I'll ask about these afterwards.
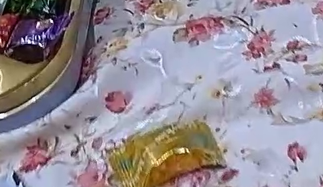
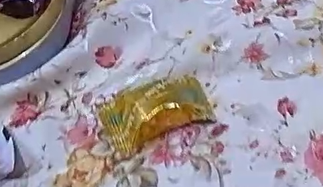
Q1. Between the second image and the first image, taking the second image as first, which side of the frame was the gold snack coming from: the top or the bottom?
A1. The top

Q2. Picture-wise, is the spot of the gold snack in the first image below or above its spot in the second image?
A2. Below

